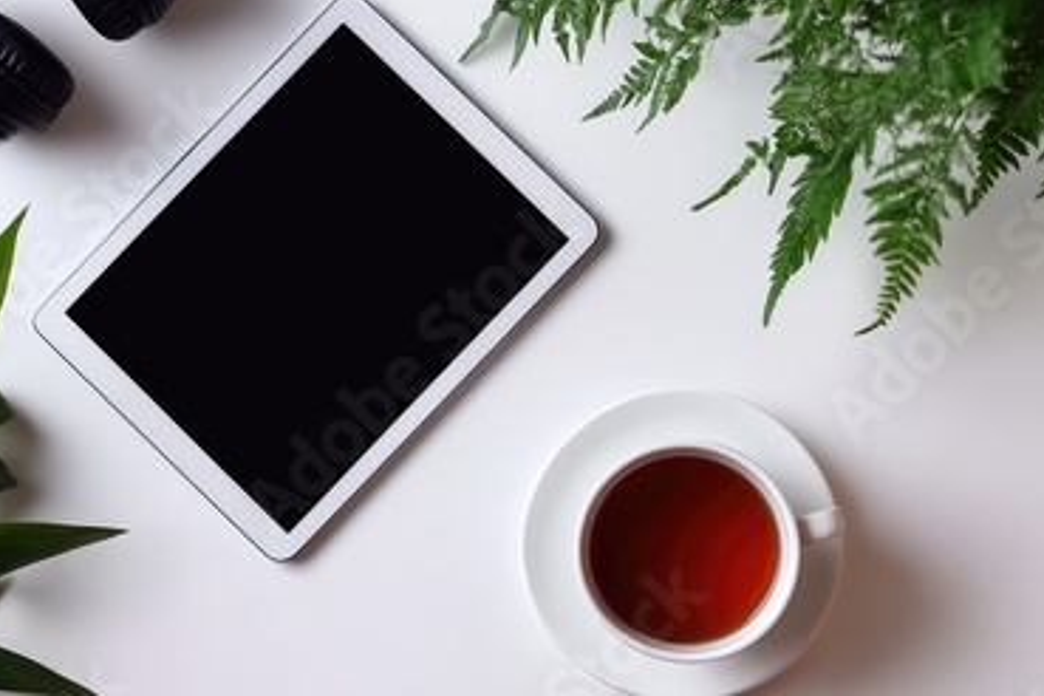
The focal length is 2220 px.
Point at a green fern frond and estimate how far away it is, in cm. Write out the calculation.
Pixel: (807, 222)
Edges: (762, 321), (841, 154)
Size in pixels = √((841 - 762)² + (321 - 154)²) = 185 px
Physical size ≈ 8.4 cm
Depth = focal length × physical size / size in pixels = 2220 × 8.4 / 185 = 100.8 cm
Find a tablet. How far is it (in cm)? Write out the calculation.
Pixel: (318, 275)
Edges: (154, 445), (476, 111)
Size in pixels = √((476 - 154)² + (445 - 111)²) = 464 px
Physical size ≈ 23.7 cm
Depth = focal length × physical size / size in pixels = 2220 × 23.7 / 464 = 113.4 cm
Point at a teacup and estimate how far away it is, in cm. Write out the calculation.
Pixel: (694, 550)
Edges: (581, 572), (838, 524)
Size in pixels = √((838 - 581)² + (572 - 524)²) = 261 px
Physical size ≈ 12.8 cm
Depth = focal length × physical size / size in pixels = 2220 × 12.8 / 261 = 108.9 cm
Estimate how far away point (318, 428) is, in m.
1.134
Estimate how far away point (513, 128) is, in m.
1.134
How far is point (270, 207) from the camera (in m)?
1.134
